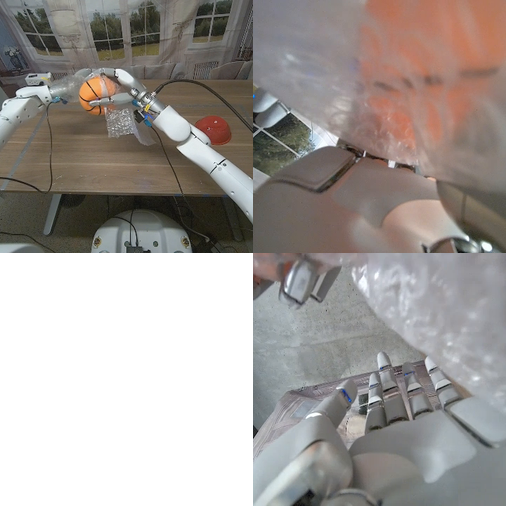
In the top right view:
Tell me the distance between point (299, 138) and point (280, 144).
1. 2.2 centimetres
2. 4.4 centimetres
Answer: 2.
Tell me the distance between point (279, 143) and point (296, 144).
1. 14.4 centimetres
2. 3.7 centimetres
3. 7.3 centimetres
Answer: 2.
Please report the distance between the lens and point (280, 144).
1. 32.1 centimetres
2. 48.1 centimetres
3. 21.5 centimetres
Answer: 2.
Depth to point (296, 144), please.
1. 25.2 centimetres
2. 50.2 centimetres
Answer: 2.
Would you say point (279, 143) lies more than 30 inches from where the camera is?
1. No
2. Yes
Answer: 1.
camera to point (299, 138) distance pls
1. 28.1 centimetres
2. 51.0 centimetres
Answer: 2.
